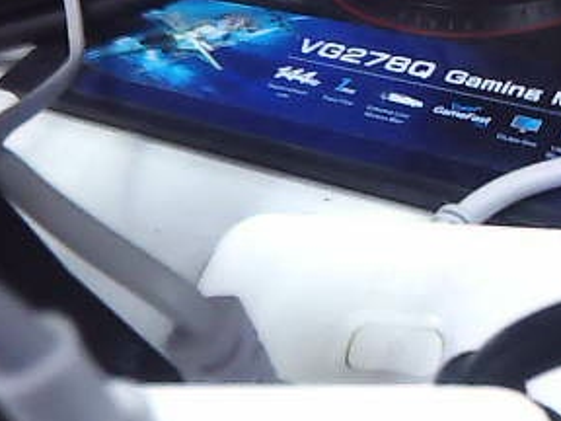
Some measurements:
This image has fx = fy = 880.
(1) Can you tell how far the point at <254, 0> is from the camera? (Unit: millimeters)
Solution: 301
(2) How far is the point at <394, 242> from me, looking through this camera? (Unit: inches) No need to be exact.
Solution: 7
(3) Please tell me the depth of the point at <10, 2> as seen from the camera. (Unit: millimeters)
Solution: 313
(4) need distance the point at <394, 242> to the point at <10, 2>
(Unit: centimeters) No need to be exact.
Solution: 19
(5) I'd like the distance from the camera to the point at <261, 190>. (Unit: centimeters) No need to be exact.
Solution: 25
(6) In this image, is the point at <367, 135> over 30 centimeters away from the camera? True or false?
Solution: false
